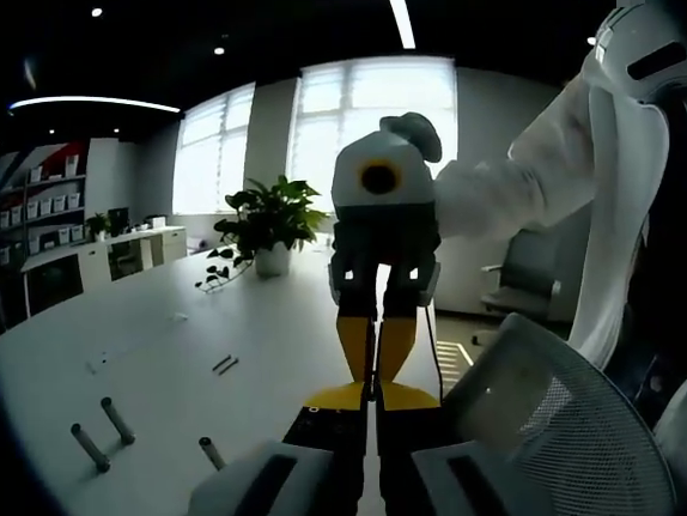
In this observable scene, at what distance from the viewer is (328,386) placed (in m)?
0.350

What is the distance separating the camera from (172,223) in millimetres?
3726

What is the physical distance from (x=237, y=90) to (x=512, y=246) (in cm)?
402.6

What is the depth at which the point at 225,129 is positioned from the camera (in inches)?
122.43

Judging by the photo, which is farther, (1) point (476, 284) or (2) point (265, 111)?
(2) point (265, 111)

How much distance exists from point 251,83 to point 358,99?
166.9 cm

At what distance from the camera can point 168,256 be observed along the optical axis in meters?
2.747

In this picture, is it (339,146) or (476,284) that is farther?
(339,146)

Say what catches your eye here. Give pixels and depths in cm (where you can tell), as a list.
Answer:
- metal pins (223, 364): 37.9 cm
- cotter pin (372, 392)
- potted plant (266, 225): 83.3 cm

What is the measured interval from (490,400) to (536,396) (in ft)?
0.220

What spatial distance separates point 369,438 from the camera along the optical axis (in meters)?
0.248

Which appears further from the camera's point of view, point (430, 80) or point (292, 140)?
point (292, 140)

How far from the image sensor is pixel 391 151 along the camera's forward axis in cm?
15.5

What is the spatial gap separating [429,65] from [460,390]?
3038 mm

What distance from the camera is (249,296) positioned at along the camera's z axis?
703 mm

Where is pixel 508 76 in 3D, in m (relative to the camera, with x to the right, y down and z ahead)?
(1.708, -2.046, 1.786)

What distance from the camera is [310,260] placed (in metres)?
1.174

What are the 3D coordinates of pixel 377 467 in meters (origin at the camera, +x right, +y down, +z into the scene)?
(0.031, 0.226, 0.204)
